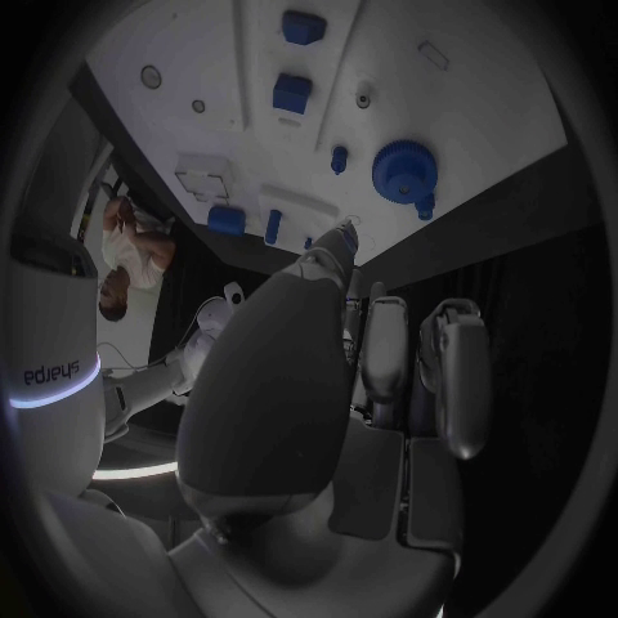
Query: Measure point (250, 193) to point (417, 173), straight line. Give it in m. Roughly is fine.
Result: approximately 0.21 m
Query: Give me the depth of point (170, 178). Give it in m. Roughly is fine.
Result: approximately 0.18 m
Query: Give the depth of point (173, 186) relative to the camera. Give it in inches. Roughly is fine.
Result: approximately 8 in
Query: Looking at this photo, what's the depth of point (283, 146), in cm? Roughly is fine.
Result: approximately 13 cm
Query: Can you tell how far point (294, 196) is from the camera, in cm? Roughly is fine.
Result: approximately 21 cm
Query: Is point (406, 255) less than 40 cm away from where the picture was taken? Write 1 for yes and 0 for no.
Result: 1
